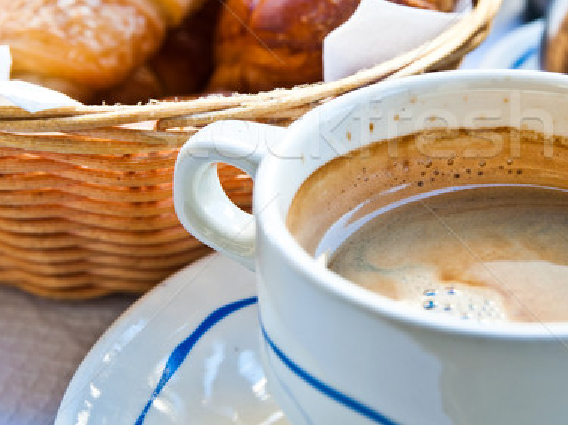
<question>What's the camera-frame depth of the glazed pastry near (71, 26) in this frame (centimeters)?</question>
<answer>35.6 centimetres.</answer>
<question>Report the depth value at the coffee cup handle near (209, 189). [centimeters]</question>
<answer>25.8 centimetres.</answer>
